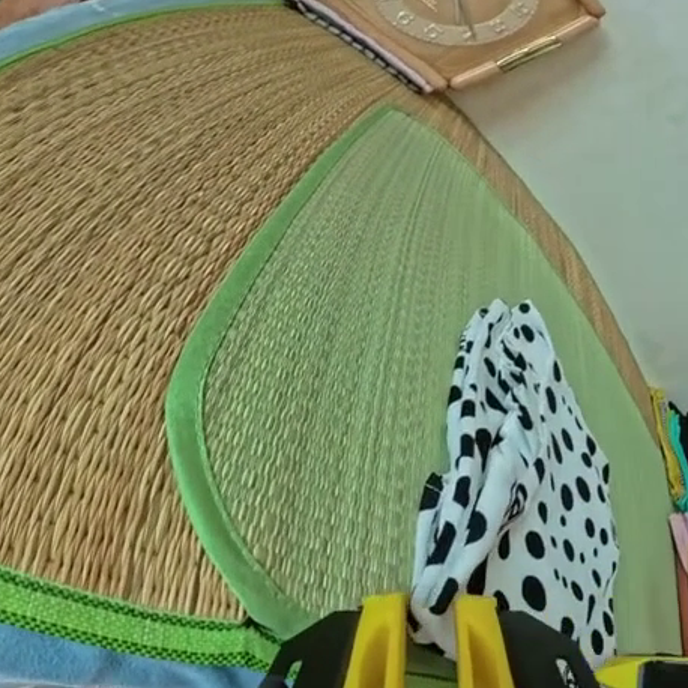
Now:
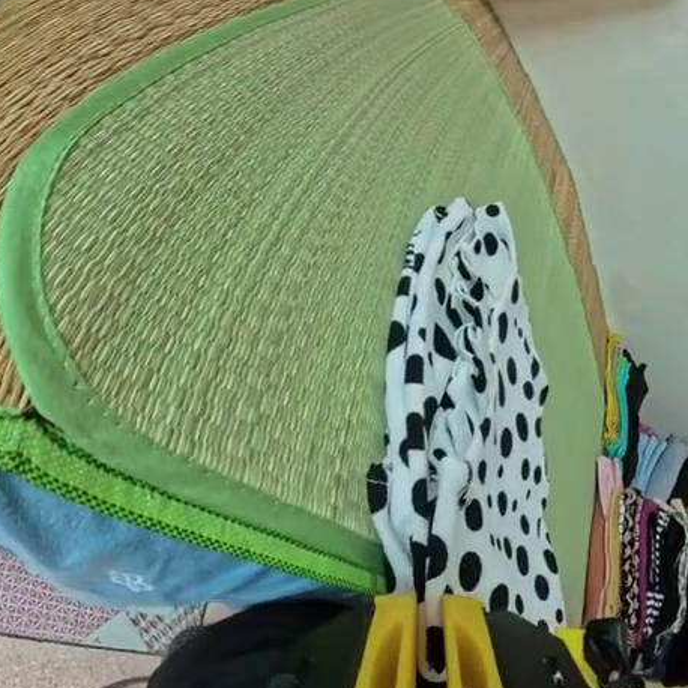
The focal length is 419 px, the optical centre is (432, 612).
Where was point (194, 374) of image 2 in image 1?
[350, 567]
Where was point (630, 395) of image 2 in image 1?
[685, 446]
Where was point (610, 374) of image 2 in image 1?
[662, 431]
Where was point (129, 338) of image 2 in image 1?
[302, 551]
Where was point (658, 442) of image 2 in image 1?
out of view
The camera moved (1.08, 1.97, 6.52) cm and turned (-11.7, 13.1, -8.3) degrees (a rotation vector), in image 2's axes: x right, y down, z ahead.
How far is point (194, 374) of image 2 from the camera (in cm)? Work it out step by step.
Same point in image 1: (350, 567)
Lens distortion: too large to triangulate
Depth ≈ 14.7 cm
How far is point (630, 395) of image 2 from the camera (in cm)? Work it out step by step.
Same point in image 1: (685, 446)
Lens distortion: too large to triangulate
Depth ≈ 134.7 cm
